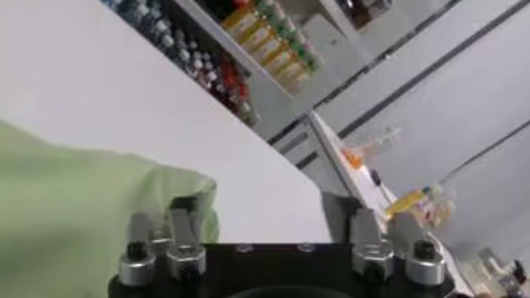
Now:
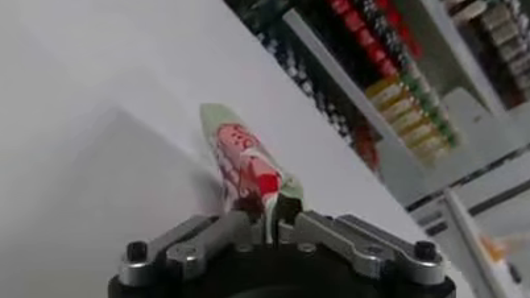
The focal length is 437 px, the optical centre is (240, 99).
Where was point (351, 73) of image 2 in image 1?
[205, 6]
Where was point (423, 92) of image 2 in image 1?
[279, 19]
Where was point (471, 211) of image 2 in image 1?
[336, 132]
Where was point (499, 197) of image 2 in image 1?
[364, 115]
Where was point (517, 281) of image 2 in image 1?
[377, 184]
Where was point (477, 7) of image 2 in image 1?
out of view
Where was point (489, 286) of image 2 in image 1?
[349, 192]
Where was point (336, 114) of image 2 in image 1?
[199, 51]
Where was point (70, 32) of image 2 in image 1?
out of view
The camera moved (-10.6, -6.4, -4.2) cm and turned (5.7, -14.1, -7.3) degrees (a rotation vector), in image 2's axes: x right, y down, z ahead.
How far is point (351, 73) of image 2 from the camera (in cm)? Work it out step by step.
Match in image 1: (205, 6)
Lens distortion: small
With the camera's turn undone = (205, 6) rotated by (-5.7, 14.1, 7.3) degrees = (322, 53)
Disparity in x = 322 - 351 = -29 px
Pixels from centre = 322 - 240 = 82 px
Depth = (focal length * move right - pixels from centre * move ahead) / disparity = (437 * (-10.6) - 82 * (-4.2)) / (-29) = (-4632.2 - (-344.4)) / (-29) = -4287.8 / (-29) = 147.9 cm
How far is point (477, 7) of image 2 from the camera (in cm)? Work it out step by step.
Match in image 1: out of view, so can't triangulate
Depth by eye ≈ 135.8 cm
